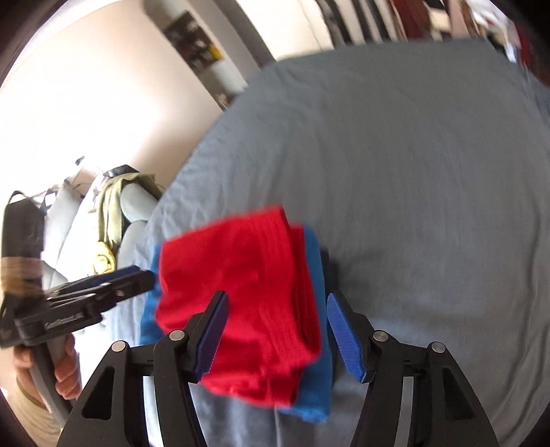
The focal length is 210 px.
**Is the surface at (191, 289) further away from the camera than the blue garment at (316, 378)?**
Yes

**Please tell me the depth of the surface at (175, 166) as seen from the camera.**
Around 183 centimetres

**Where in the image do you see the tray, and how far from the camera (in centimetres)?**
No tray in view

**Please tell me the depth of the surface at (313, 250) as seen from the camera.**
Around 20 centimetres

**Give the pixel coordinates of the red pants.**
(248, 292)

